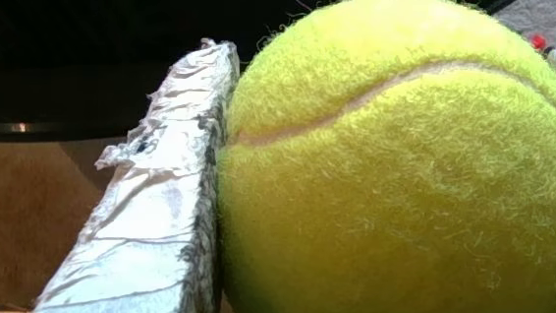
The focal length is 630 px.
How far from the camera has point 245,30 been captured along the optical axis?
34.6 centimetres

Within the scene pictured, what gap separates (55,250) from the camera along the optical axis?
785mm

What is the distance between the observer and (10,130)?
1.123 feet

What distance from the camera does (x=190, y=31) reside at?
1.153ft

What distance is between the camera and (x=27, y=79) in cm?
35.2

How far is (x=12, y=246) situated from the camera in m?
0.794

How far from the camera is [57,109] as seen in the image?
1.125ft
